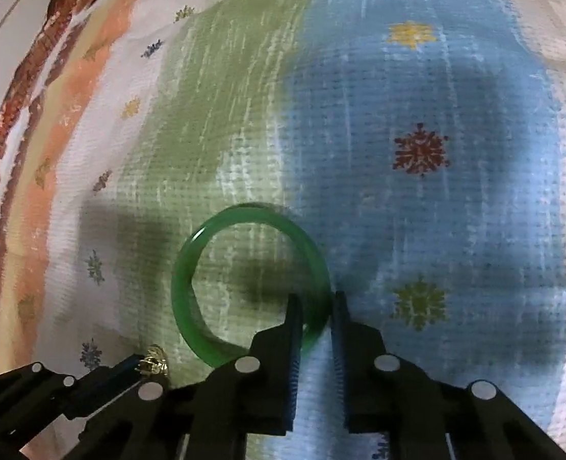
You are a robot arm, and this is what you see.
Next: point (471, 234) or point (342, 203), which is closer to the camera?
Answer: point (471, 234)
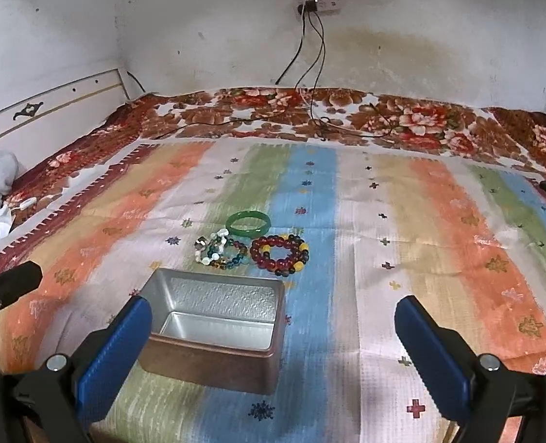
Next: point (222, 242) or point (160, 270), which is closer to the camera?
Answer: point (160, 270)
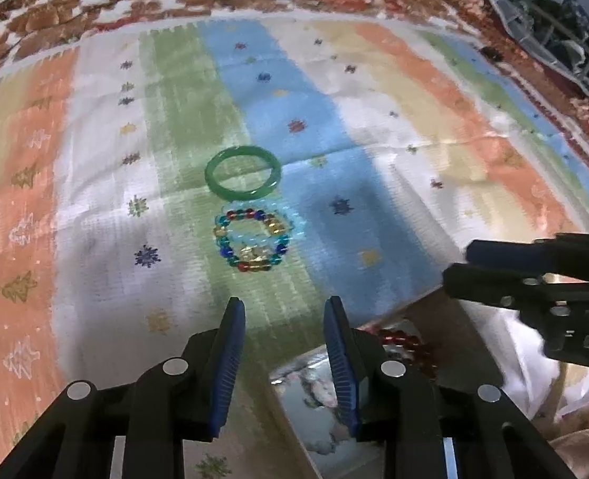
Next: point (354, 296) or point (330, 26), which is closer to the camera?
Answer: point (354, 296)
